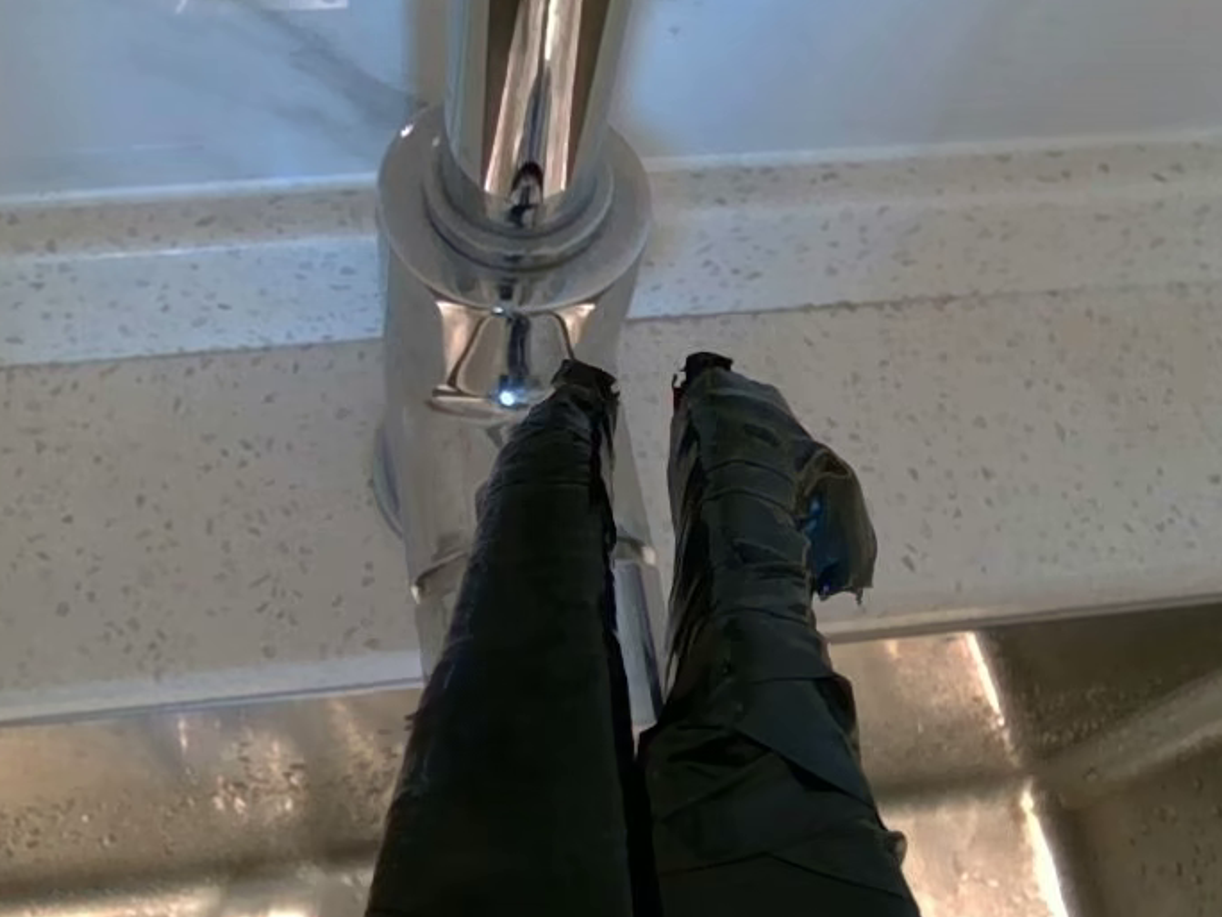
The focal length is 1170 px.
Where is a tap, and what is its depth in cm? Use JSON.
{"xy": [508, 176], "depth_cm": 16.5}
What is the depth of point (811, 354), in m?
0.302
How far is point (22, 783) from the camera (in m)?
0.299
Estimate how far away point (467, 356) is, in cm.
19.3
